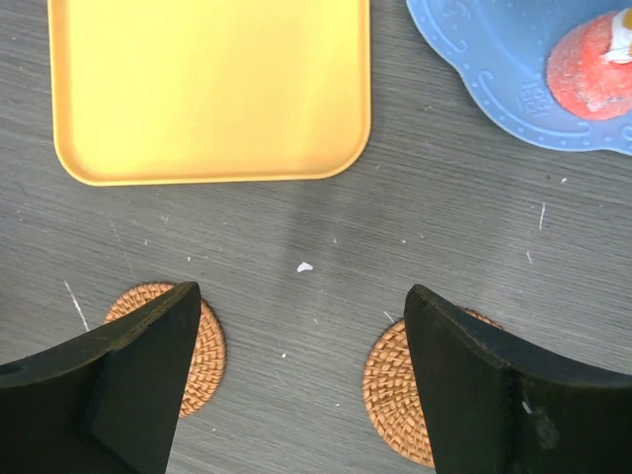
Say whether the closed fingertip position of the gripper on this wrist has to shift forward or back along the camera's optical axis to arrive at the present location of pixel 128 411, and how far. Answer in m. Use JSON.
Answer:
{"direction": "back", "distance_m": 0.058}

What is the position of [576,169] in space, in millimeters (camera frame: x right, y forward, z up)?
(158, 262, 41)

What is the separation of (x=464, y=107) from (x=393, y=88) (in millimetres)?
46

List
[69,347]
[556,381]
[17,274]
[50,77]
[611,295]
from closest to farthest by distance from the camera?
[556,381] → [69,347] → [611,295] → [50,77] → [17,274]

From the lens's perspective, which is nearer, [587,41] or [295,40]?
[587,41]

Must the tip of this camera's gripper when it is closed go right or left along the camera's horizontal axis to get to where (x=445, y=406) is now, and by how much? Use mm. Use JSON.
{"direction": "right", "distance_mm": 39}

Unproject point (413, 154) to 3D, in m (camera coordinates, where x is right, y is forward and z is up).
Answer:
(0.062, 0.275, 0.053)

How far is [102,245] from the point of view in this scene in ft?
1.013

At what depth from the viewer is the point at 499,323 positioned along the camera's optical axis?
10.71 inches

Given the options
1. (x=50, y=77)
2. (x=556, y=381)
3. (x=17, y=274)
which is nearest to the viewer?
(x=556, y=381)

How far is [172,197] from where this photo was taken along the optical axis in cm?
29.9

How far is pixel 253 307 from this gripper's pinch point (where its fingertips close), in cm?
15.3

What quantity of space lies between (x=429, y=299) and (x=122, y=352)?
0.083 meters

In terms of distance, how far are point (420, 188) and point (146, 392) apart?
21.6 centimetres

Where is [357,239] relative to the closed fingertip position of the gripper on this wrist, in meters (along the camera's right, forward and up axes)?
(0.033, 0.133, 0.018)

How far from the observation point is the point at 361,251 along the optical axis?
282 mm

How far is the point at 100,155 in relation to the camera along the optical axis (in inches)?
11.94

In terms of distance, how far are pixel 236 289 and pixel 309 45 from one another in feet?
0.557

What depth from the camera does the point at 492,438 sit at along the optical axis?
8.1 centimetres

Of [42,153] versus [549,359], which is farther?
[42,153]

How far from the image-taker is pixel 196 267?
29.9cm

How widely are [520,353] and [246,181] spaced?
0.227 meters

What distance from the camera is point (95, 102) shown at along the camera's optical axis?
0.302 meters

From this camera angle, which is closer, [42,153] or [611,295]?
[611,295]

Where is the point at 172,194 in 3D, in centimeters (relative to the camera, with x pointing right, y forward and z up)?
(-10.1, 29.9, 3.0)

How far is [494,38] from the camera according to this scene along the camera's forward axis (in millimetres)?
261

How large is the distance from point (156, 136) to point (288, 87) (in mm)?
99
